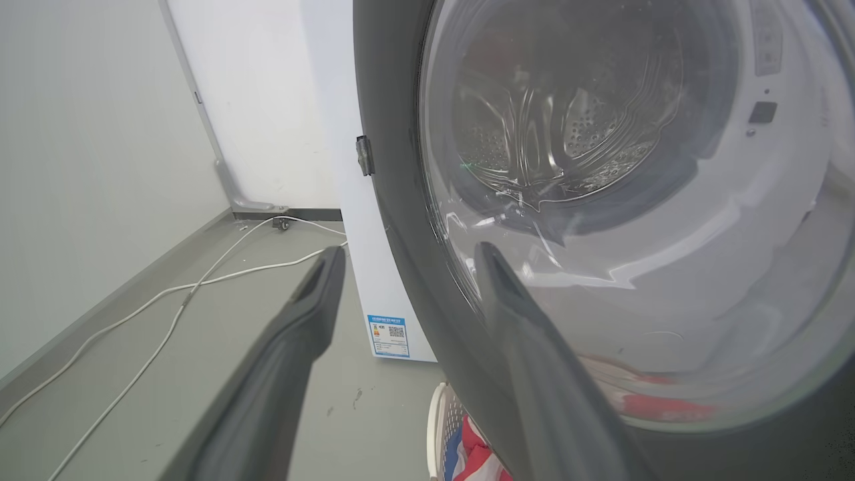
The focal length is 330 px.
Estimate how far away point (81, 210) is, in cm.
72.0
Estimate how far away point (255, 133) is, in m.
1.06
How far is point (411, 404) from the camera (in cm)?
58.8
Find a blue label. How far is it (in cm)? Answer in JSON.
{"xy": [391, 334], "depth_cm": 60.0}
